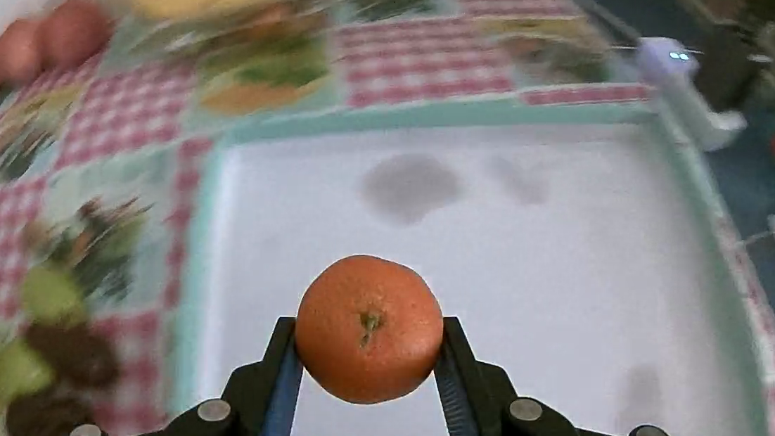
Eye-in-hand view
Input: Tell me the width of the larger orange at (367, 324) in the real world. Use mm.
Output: I'd put it at 37 millimetres.
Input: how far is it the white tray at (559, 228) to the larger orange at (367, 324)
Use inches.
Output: I get 6.8 inches.
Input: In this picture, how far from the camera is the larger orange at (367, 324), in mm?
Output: 101 millimetres.
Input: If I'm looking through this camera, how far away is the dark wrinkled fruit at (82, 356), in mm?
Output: Roughly 176 millimetres from the viewpoint.
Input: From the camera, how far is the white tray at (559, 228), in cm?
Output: 23.1 centimetres or so.
